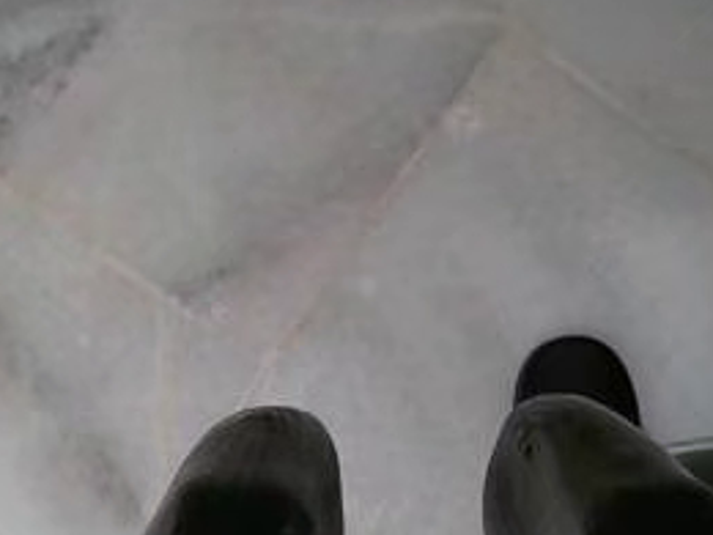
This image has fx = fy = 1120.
Q1. Depth to pixel (692, 421), please. Measure in cm.
A1. 64.2

Q2. Depth to pixel (215, 102), please. Measure in cm.
A2. 68.8

Q3. Depth to pixel (678, 253), please. Measure in cm.
A3. 64.8

Q4. Depth to pixel (536, 6), please. Measure in cm.
A4. 66.7

Q5. Depth to pixel (228, 72), please. Measure in cm.
A5. 68.7

Q6. Depth to pixel (656, 399), please. Measure in cm.
A6. 64.5

Q7. Estimate, in the real 3D scene, the distance from pixel (692, 421) to pixel (536, 6). Measure in cm.
A7. 25.6

